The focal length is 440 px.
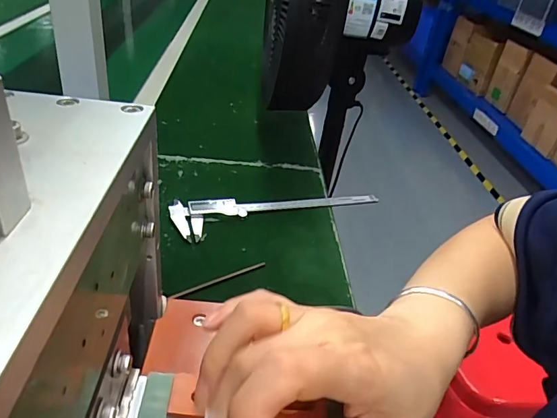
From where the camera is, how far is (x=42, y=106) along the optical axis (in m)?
0.192

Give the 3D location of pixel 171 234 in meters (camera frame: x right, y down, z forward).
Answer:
(-0.126, 0.030, 0.508)

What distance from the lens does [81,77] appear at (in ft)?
1.616

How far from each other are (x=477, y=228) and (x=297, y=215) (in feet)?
0.810

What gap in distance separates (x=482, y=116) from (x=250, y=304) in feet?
8.474

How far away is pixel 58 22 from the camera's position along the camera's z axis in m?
0.462

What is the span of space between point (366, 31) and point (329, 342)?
1.977ft

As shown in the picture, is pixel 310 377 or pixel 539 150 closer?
pixel 310 377

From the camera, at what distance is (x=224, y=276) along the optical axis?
460 mm

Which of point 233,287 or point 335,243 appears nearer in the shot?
point 233,287

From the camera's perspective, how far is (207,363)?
19.3cm

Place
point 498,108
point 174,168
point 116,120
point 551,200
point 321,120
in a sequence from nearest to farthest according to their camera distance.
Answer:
point 116,120 → point 551,200 → point 174,168 → point 321,120 → point 498,108

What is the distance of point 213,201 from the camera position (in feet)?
1.796

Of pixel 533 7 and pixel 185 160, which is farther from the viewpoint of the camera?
pixel 533 7

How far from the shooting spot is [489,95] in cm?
260.0

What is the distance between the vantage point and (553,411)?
226mm

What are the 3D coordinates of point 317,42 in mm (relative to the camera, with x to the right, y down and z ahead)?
(65, -278, 734)

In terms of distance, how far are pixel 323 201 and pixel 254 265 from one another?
166mm

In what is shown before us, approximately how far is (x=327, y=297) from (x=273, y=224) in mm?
127

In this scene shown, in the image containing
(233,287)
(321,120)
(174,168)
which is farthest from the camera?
(321,120)

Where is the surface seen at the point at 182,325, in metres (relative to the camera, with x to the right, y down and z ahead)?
(-0.060, 0.073, 0.270)

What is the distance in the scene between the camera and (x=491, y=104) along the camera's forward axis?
2532 mm

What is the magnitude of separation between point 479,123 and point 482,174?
311 mm
